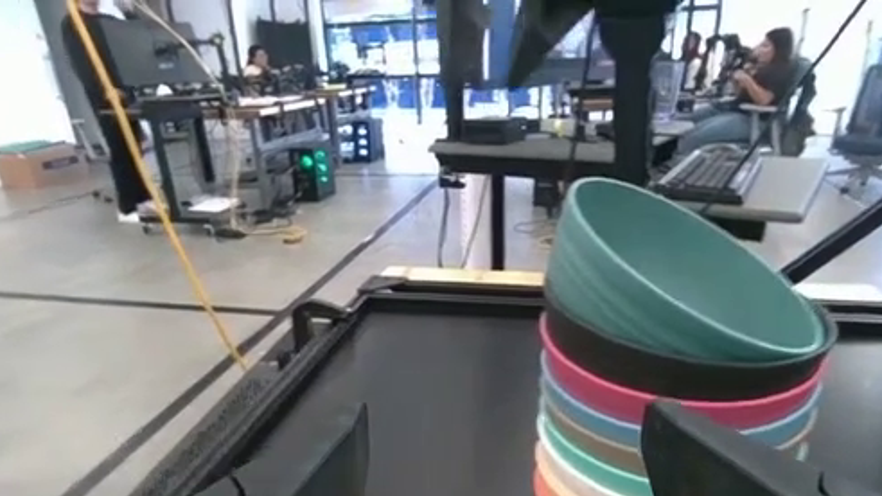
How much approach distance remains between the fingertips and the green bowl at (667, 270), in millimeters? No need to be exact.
about 256mm
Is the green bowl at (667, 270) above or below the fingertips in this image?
above
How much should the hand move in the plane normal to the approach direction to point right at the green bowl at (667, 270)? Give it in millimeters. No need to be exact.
right: 121mm / down: 34mm
